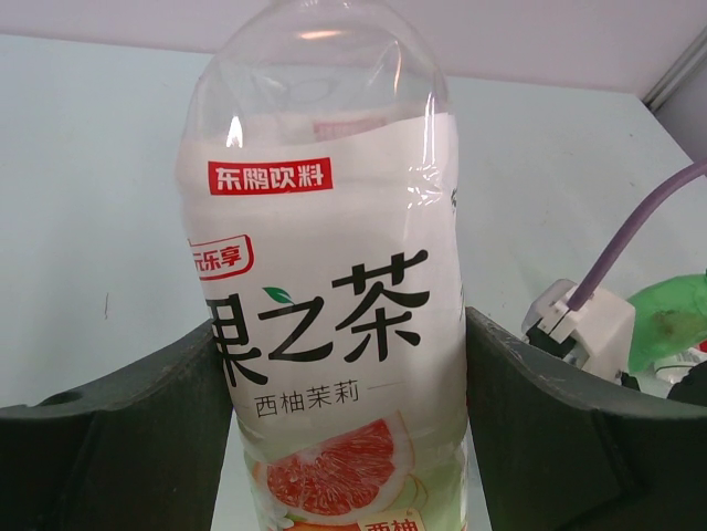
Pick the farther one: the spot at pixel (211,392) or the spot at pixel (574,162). The spot at pixel (574,162).
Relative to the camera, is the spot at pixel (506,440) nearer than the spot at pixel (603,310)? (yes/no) Yes.
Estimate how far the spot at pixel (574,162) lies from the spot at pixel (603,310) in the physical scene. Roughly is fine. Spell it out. Four hundred sixty-nine millimetres.
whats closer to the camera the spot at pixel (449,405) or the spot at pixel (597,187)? The spot at pixel (449,405).
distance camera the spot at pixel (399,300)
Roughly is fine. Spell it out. One hundred four millimetres.
